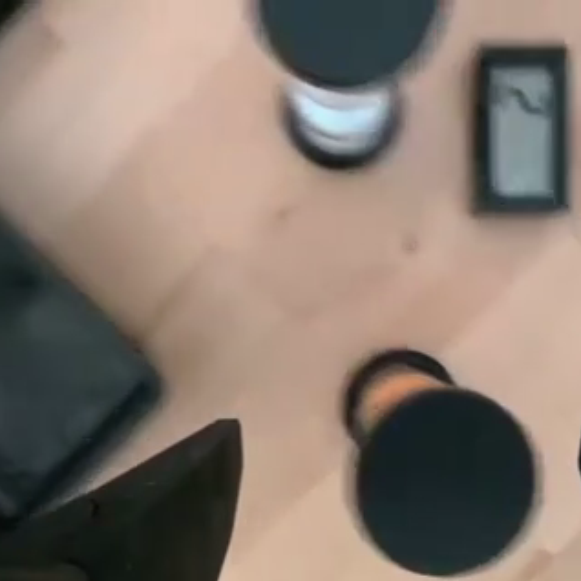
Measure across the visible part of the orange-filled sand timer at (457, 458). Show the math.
Real size ≈ 4.2 cm
Endpoints: (355, 472), (535, 448)
Size in pixels = √((535 - 355)² + (472 - 448)²) = 182 px
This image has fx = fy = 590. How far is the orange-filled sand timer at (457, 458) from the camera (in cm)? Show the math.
Depth = focal length · real size / size in pixels = 590 · 4.2 / 182 = 13.6 cm
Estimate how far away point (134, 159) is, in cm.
22.6
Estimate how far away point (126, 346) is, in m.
0.230
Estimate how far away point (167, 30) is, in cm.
22.3
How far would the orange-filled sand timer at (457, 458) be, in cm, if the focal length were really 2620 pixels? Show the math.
Depth = focal length · real size / size in pixels = 2620 · 4.2 / 182 = 60.5 cm
